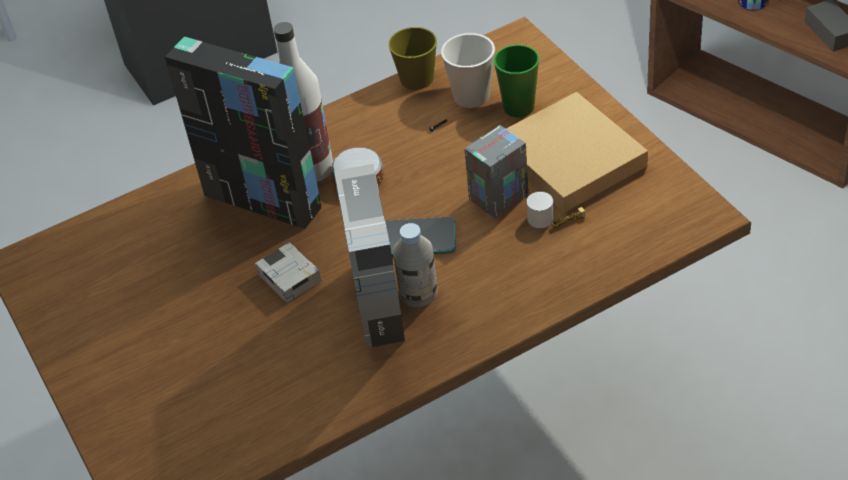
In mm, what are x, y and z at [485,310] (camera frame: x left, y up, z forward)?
(-94, -108, 2129)

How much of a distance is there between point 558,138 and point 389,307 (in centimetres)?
47.8

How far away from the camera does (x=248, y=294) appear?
7.201 feet

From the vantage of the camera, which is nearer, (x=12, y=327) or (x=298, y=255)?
(x=298, y=255)

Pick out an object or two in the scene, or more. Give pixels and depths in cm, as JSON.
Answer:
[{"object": "cup", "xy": [469, 68], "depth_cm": 237.0}]

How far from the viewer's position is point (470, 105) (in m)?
2.447

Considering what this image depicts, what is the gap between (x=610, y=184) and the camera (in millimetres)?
2283

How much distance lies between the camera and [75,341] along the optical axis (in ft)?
7.085

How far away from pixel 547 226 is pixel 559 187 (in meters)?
0.066

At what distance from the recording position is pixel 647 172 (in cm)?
230.3

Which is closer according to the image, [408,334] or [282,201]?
[408,334]

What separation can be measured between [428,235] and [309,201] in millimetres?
204

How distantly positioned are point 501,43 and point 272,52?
1246mm

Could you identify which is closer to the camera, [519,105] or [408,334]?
[408,334]

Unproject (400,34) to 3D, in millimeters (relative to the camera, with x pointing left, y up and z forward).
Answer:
(42, 367, 2485)

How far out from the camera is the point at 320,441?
1.989 meters

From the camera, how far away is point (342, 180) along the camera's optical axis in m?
2.043

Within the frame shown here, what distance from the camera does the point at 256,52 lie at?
11.982ft
